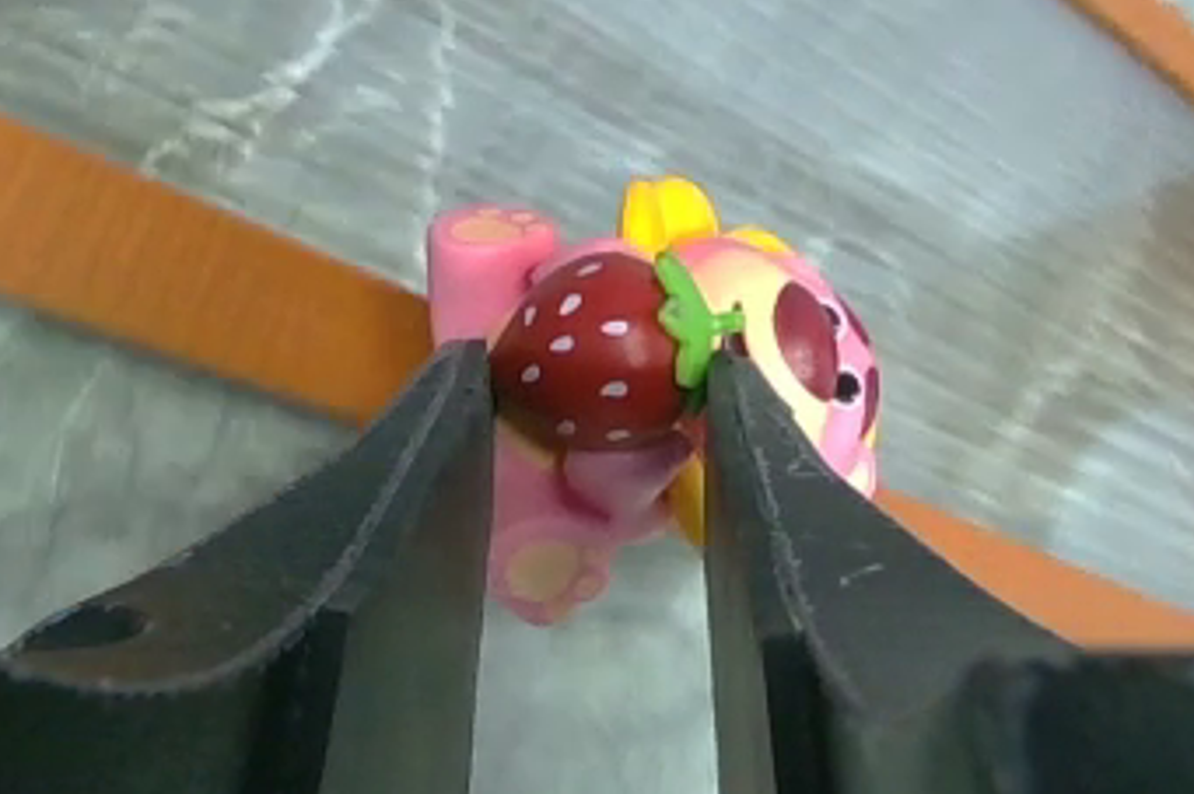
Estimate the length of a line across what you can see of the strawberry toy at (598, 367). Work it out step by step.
True span ≈ 2.4 cm
Edge pixels: (546, 442), (676, 260)
Apparent span = sqrt((676 - 546)^2 + (442 - 260)^2) = 224 px
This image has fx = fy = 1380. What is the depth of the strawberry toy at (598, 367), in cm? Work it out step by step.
Distance from the camera = focal length * true span / apparent span = 1380 * 2.4 / 224 = 14.8 cm
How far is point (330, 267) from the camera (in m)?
0.188
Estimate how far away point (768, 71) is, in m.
0.297
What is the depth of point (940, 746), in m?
0.040
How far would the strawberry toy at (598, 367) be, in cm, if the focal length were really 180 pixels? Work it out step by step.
Distance from the camera = focal length * true span / apparent span = 180 * 2.4 / 224 = 1.9 cm
